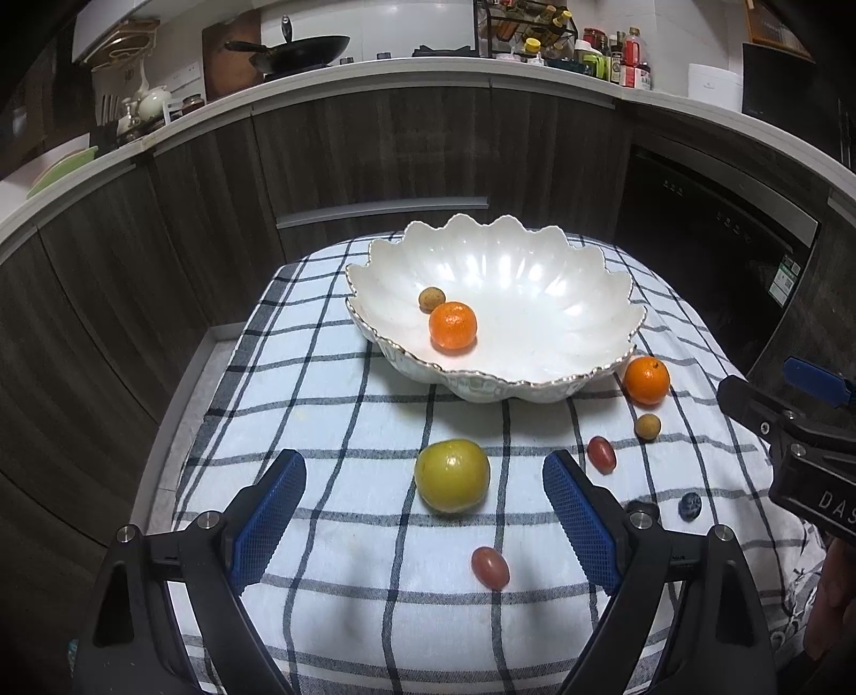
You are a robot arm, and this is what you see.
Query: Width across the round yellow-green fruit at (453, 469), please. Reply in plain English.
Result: Something like 0.045 metres.
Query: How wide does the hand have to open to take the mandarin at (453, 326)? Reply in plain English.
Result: Roughly 0.043 metres.
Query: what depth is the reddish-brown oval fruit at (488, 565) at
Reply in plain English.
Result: The camera is 0.161 metres from the reddish-brown oval fruit at (488, 565).
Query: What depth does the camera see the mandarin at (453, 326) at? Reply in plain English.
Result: The depth is 0.283 metres.
